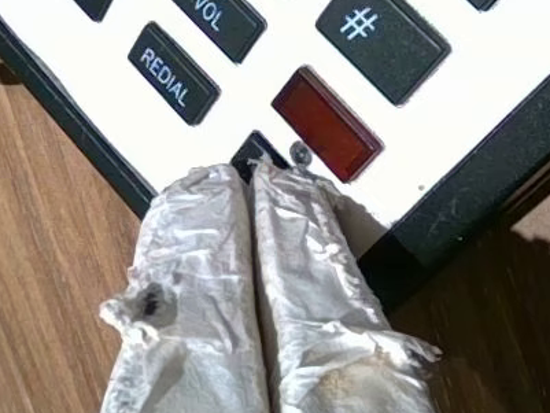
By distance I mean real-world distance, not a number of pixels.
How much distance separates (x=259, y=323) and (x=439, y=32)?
0.039 meters

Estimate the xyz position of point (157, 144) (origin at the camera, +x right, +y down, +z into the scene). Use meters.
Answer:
(-0.018, -0.009, 0.129)

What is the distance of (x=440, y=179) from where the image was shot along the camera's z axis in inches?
4.29

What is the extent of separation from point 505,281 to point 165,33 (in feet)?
0.223

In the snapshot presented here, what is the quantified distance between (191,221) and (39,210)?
0.089 m

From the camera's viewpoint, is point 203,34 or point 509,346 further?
point 509,346

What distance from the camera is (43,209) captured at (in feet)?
0.592

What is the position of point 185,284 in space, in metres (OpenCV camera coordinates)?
(-0.010, 0.008, 0.094)

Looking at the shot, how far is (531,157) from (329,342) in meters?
0.033

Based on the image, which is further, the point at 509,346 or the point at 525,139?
the point at 509,346

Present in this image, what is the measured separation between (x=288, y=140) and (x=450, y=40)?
0.025 m

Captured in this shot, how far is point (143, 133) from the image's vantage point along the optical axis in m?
0.130

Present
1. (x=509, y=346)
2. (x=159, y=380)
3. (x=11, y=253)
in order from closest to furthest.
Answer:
(x=159, y=380), (x=509, y=346), (x=11, y=253)

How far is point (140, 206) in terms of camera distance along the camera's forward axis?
0.132m

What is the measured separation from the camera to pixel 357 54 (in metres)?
0.109

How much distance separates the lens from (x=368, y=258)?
117 millimetres

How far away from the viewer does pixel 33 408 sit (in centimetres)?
20.0

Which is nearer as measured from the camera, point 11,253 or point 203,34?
point 203,34

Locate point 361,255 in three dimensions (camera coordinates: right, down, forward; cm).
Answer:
(1.1, 0.7, 11.8)

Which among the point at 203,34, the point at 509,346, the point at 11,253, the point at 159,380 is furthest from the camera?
the point at 11,253

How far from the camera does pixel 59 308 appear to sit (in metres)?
0.186

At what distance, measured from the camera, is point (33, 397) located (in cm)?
19.9
